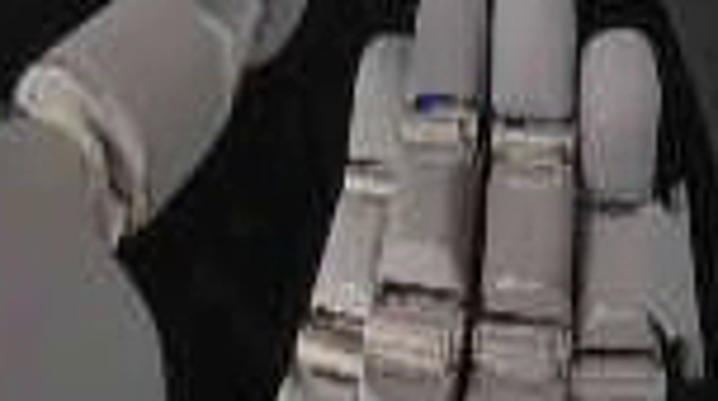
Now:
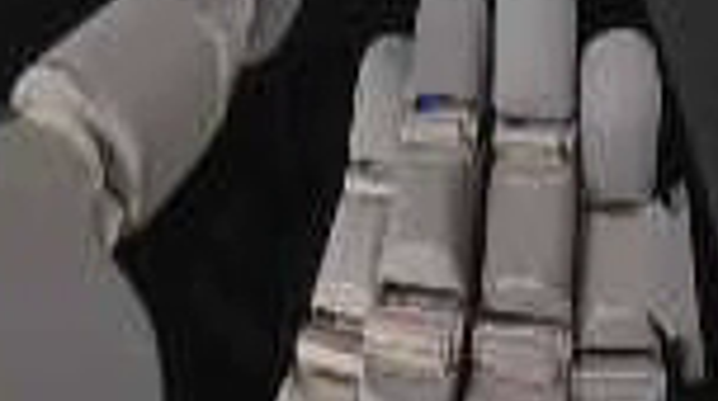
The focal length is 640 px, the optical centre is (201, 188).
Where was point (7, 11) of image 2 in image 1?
[16, 13]
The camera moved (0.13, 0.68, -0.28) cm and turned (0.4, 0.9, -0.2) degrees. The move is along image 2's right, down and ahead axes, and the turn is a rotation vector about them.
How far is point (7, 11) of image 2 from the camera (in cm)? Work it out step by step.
Same point in image 1: (16, 13)
Lens distortion: too large to triangulate
Depth by eye ≈ 84.9 cm
